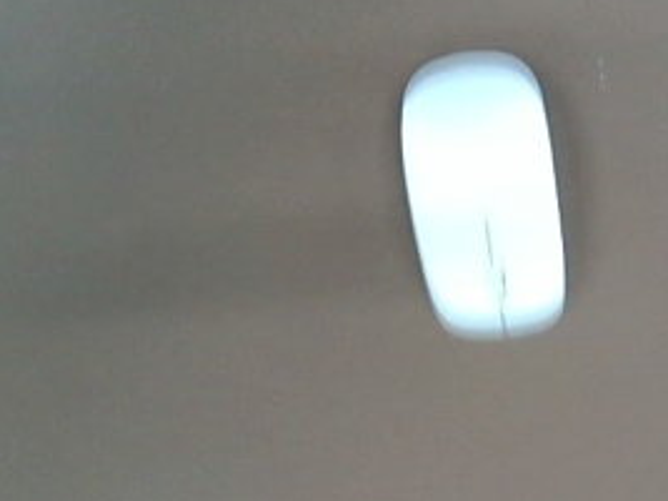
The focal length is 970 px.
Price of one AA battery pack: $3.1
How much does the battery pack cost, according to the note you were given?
$3.1
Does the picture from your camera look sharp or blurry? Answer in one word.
Blurry
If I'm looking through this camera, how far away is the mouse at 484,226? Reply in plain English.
Maybe 39.5 centimetres.
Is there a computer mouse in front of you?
Yes, there is a computer mouse in view.
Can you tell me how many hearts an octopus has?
Three hearts
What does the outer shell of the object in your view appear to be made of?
Smooth, shiny plastic
